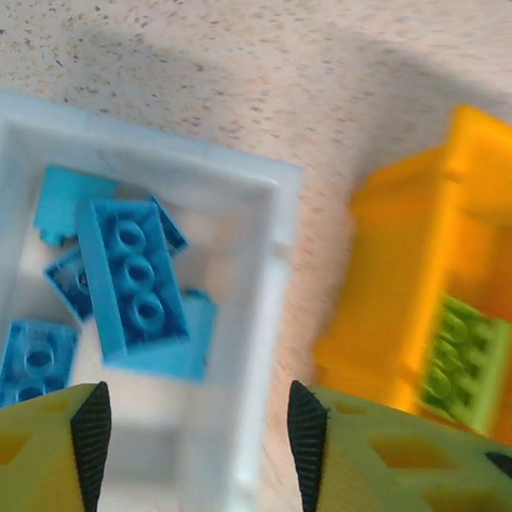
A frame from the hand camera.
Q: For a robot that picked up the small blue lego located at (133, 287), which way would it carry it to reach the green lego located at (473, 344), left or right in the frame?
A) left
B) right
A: B) right
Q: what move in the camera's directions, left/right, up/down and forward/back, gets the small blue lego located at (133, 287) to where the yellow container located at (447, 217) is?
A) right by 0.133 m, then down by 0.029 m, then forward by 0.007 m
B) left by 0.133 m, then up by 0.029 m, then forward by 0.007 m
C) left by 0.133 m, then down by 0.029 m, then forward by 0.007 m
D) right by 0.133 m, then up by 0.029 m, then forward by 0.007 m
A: D) right by 0.133 m, then up by 0.029 m, then forward by 0.007 m
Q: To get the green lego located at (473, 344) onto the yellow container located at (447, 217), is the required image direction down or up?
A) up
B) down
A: A) up
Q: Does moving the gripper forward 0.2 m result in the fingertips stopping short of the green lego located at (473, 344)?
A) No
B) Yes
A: A) No
